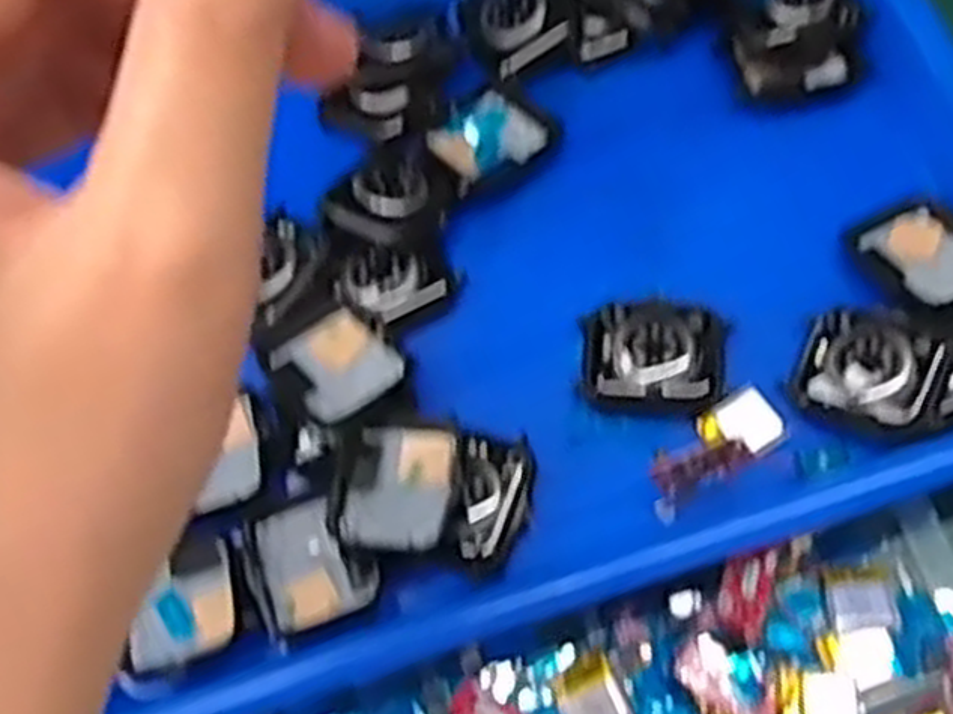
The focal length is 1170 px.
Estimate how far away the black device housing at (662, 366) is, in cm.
35.4
